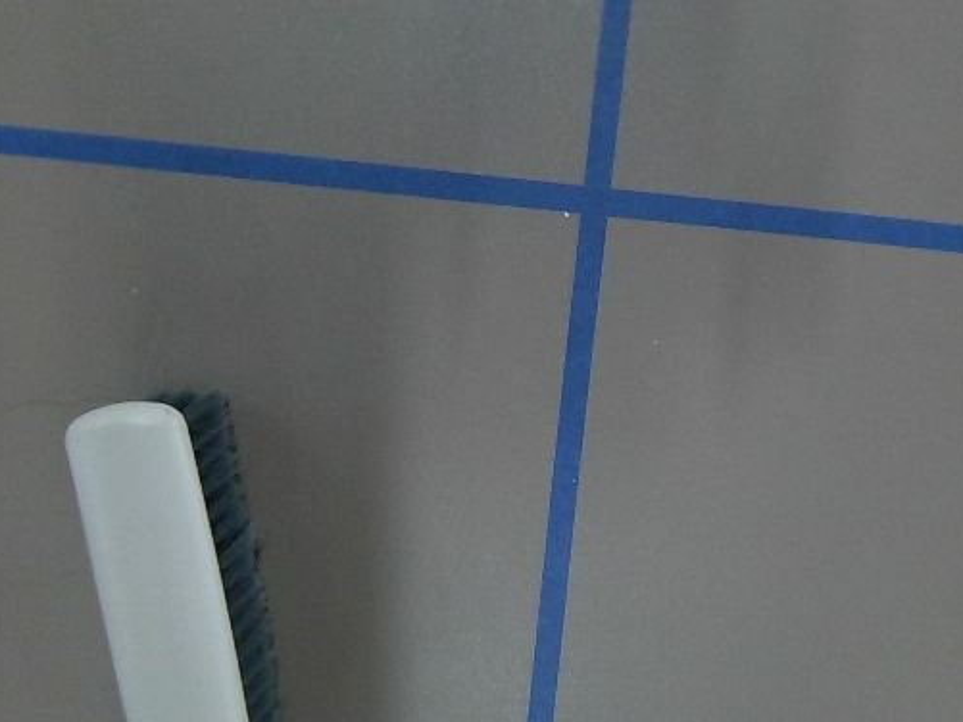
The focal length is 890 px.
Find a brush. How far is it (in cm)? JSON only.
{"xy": [172, 542], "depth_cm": 28.4}
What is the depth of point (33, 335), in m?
0.32
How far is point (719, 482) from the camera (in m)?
0.33
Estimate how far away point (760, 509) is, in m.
0.34
